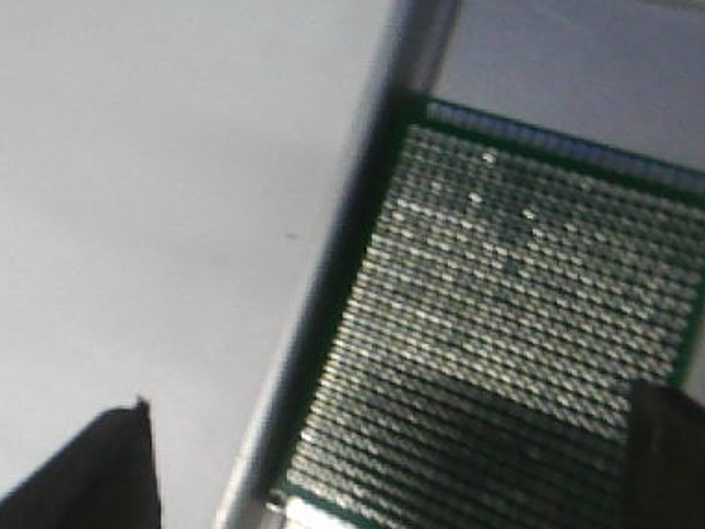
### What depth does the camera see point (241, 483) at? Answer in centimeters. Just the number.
16.8

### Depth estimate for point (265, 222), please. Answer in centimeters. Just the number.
18.2

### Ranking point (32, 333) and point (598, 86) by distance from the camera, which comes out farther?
point (32, 333)

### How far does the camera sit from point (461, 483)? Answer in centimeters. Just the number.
15.8

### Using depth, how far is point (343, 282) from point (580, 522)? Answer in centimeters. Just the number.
5.8

